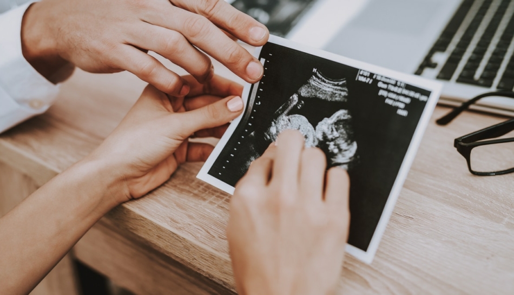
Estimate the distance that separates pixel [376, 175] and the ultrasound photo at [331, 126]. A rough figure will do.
4 centimetres.

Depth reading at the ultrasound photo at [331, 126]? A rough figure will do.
27 centimetres.

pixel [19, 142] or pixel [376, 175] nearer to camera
Pixel [376, 175].

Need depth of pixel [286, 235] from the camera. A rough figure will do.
21 centimetres.

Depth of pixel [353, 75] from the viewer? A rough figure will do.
26 centimetres.

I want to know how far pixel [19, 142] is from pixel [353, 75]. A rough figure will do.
29 centimetres.

